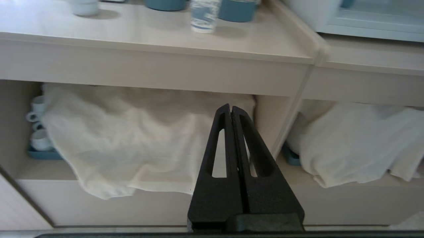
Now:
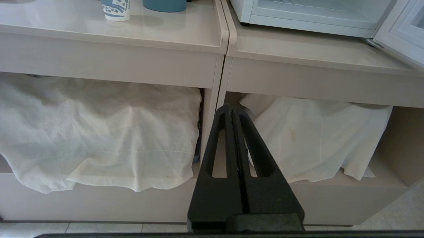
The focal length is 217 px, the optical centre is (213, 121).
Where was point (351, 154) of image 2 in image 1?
[399, 156]
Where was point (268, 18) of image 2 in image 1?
[343, 27]
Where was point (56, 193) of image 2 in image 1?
[115, 199]
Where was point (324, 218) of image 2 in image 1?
[364, 218]
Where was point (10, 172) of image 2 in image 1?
[75, 179]
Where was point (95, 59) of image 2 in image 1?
[188, 72]
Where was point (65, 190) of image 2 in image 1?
[124, 196]
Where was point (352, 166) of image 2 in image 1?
[399, 167]
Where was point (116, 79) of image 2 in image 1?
[202, 90]
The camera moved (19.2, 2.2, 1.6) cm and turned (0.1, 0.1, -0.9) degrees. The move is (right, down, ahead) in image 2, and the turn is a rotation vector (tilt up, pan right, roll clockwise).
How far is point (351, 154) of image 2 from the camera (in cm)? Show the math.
In image 1: (399, 156)
Lens distortion: small
Without the rotation = (399, 156) rotated by (-0.1, -0.1, 0.9) degrees = (398, 159)
Shift in x = 398 - 351 = 47 px
Pixels from centre = 398 - 213 = 185 px
Depth = (focal length * move right - pixels from centre * move ahead) / shift = (217 * 19.2 - 185 * 1.6) / 47 = (4166.4 - 296) / 47 = 3870.4 / 47 = 82.3 cm
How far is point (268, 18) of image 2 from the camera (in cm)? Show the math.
In image 1: (343, 27)
Lens distortion: small
Without the rotation = (343, 27) rotated by (-0.1, -0.1, 0.9) degrees = (344, 30)
Shift in x = 344 - 268 = 76 px
Pixels from centre = 344 - 213 = 131 px
Depth = (focal length * move right - pixels from centre * move ahead) / shift = (217 * 19.2 - 131 * 1.6) / 76 = (4166.4 - 209.6) / 76 = 3956.8 / 76 = 52.1 cm
